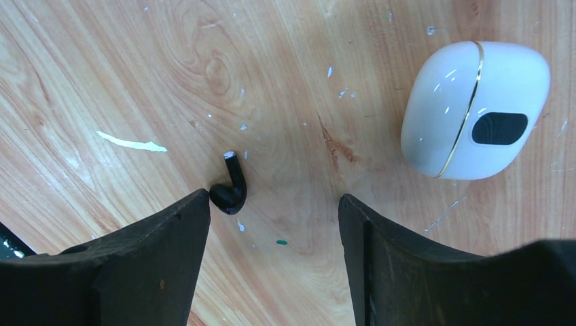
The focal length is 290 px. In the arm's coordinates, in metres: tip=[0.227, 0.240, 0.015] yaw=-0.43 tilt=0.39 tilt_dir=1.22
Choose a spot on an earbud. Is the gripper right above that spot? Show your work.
Earbud: pixel (227, 195)
Going straight down, the gripper lands at: (273, 194)
Error right in the picture ≈ -0.025 m
Error up in the picture ≈ 0.001 m
Picture right, in the arm's axes = (cos(yaw), sin(yaw)) = (cos(-0.43), sin(-0.43)) = (0.909, -0.417)
Picture up, in the arm's axes = (-sin(yaw), cos(yaw)) = (0.417, 0.909)
Move = error right × picture right + error up × picture up = -0.025 × (0.909, -0.417) + 0.001 × (0.417, 0.909) = (-0.022, 0.011) m
Target = tip + move = (0.227, 0.240) + (-0.022, 0.011) = (0.205, 0.251) m
Distance to move = √((-0.022)² + 0.011²) = 0.025 m
Lined up (within 0.02 m)? 0.025 ≥ 0.02, so no
